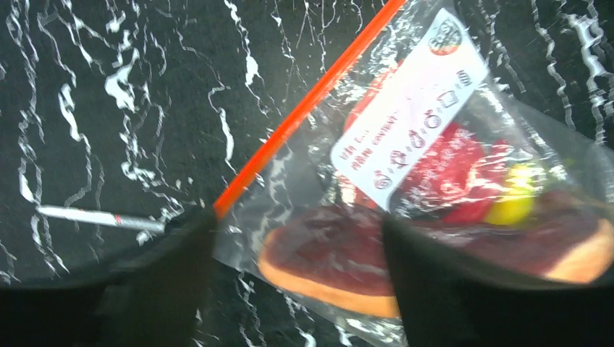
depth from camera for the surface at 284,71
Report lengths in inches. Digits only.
11.5
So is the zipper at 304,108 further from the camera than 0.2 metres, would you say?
Yes.
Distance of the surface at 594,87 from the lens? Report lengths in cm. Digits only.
29.3
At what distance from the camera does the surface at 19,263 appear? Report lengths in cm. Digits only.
29.3
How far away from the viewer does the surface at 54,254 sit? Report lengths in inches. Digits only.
11.5
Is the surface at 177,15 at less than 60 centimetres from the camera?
Yes.
